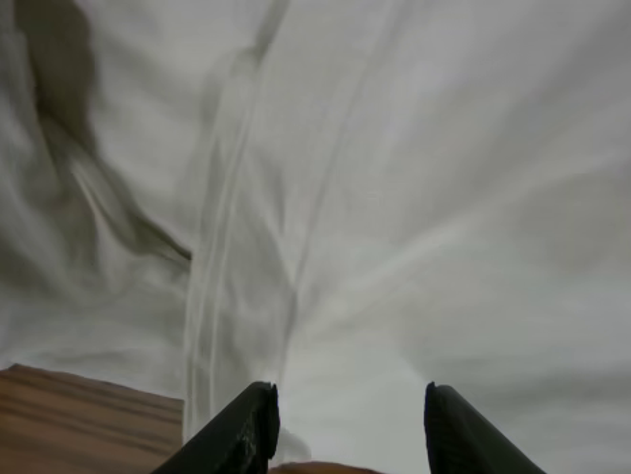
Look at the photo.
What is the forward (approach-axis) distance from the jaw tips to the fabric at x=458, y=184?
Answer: 62 millimeters
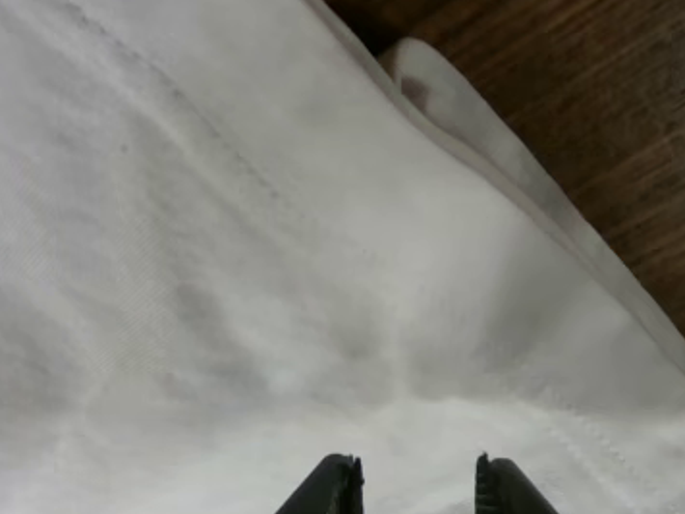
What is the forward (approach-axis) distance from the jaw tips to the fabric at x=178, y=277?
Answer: 23 millimeters
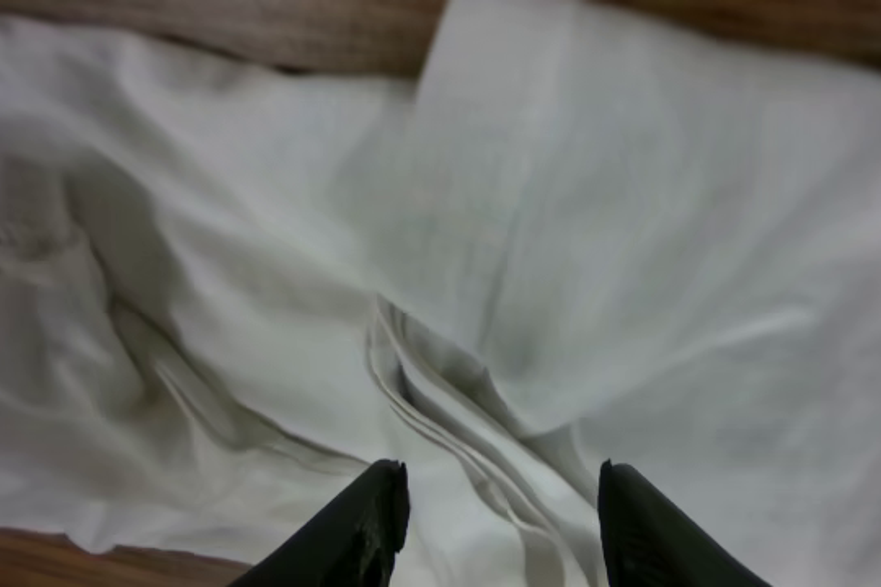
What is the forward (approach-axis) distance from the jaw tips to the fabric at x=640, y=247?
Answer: 45 millimeters
